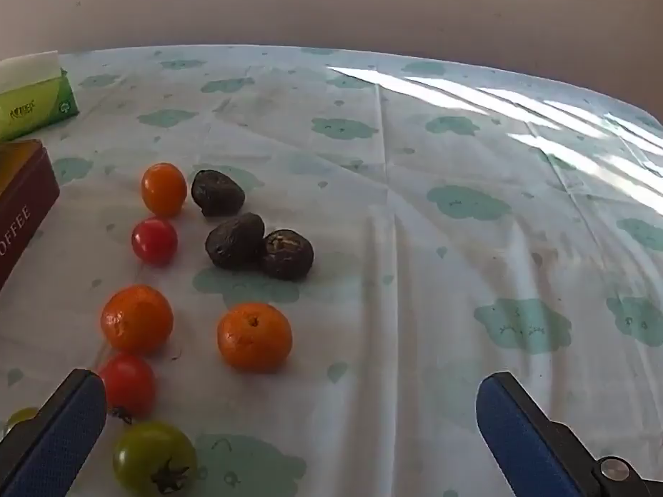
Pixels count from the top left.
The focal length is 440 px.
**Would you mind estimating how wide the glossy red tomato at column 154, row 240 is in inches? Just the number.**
1.1

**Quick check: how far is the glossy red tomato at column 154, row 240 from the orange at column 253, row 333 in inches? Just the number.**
3.8

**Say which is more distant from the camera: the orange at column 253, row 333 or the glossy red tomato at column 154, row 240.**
glossy red tomato

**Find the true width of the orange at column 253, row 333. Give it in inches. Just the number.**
1.5

